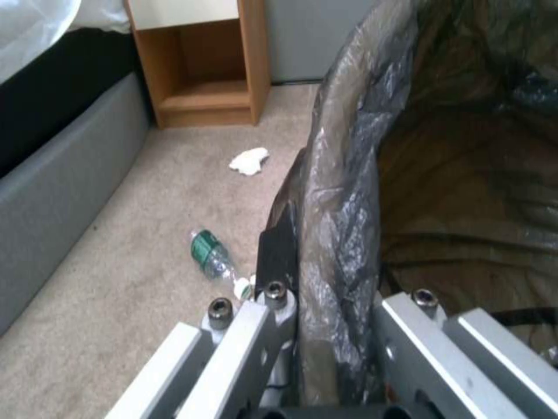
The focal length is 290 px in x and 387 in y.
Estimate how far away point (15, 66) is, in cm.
57.1
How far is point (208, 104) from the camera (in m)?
1.07
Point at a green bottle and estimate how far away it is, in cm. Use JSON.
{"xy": [206, 252], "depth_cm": 58.7}
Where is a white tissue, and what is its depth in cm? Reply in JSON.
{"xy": [250, 161], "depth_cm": 88.0}
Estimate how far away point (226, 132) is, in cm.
104.7
